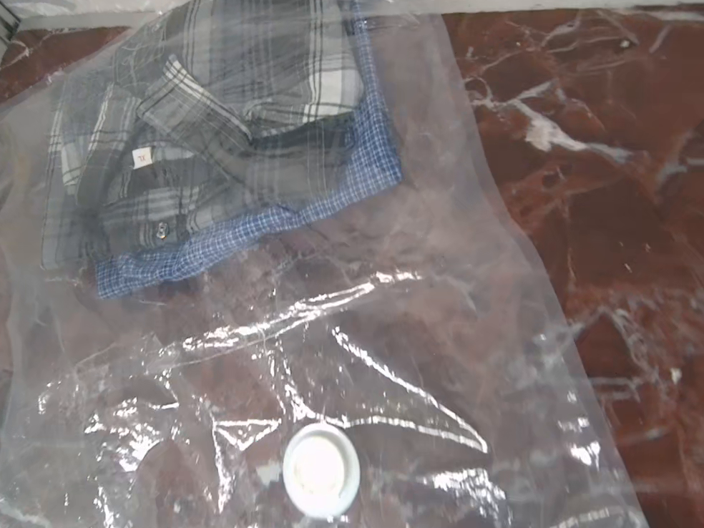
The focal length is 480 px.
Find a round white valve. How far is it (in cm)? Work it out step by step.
Position in the image: (323, 458)
Edges: (282, 471), (359, 471)
Span in pixels = 359 - 282 = 77 px
Real span: about 5.2 cm
Distance from the camera = focal length * real span / span in pixels = 480 * 5.2 / 77 = 32.4 cm
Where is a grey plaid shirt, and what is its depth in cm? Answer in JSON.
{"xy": [198, 131], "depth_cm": 41.3}
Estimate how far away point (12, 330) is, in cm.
48.4
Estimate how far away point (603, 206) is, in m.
0.31
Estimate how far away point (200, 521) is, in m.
0.35
